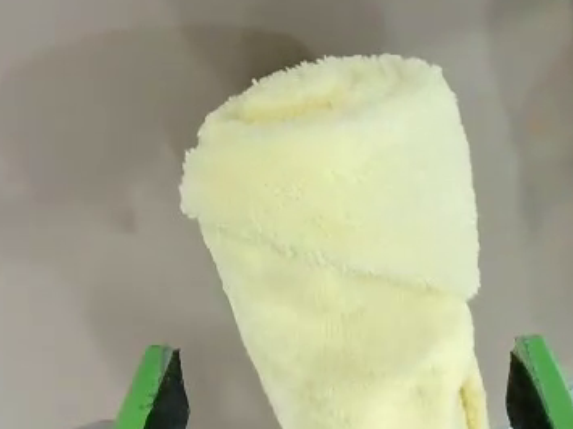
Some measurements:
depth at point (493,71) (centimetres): 21.4
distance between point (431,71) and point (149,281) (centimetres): 12.2
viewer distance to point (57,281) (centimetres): 19.6
